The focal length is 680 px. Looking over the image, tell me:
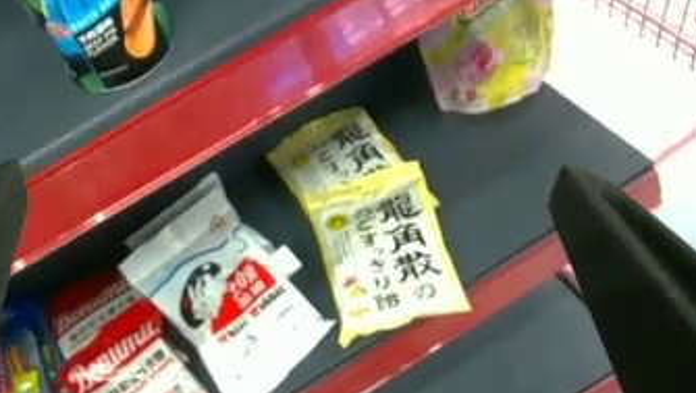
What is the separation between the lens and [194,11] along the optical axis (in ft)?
1.278

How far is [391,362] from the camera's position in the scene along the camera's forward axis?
71.2 cm

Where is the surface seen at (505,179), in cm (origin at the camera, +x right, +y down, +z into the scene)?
(17.1, -1.7, 80.2)

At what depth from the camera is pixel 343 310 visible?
70.7cm

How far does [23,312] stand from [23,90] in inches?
18.23

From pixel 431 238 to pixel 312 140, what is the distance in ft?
0.668

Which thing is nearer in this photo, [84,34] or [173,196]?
[84,34]

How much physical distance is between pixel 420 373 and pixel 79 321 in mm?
552

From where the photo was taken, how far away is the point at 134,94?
1.179 ft

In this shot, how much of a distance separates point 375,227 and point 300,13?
407 mm

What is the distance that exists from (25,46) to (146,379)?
1.281 feet

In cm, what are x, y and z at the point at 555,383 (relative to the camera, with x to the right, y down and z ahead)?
(29.8, 27.5, 105.7)

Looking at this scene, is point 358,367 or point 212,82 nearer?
point 212,82

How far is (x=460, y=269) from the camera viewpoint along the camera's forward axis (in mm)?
742

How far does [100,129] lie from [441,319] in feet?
1.507

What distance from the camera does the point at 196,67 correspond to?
36.5 cm

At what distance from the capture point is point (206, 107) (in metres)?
0.368

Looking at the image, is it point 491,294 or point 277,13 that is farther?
point 491,294

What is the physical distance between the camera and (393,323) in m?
0.691

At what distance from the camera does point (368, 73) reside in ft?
2.868

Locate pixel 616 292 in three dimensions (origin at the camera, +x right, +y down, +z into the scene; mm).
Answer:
(40, 15, 110)
